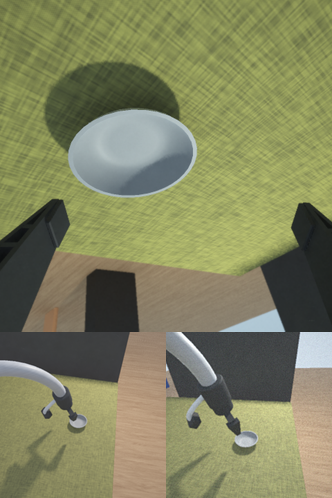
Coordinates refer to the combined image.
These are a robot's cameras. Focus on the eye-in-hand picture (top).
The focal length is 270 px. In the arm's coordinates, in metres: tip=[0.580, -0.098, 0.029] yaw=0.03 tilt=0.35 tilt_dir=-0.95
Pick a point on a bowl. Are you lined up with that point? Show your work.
Bowl: at (132, 153)
Going straight down, the gripper lands at: (154, 91)
Gap right in the picture ≈ -0.022 m
Gap up in the picture ≈ -0.053 m
Picture right, in the arm's axes = (cos(yaw), sin(yaw)) = (cos(0.03), sin(0.03)) = (1.000, 0.030)
Picture up, in the arm's axes = (-sin(yaw), cos(yaw)) = (-0.030, 1.000)
Move = gap right × picture right + gap up × picture up = -0.022 × (1.000, 0.030) + (-0.053) × (-0.030, 1.000) = (-0.020, -0.054) m
Goal = tip + move = (0.580, -0.098) + (-0.020, -0.054) = (0.560, -0.152) m
Length of the move = √((-0.020)² + (-0.054)²) = 0.058 m
Lined up (within 0.02 m)? 0.058 ≥ 0.02, so no
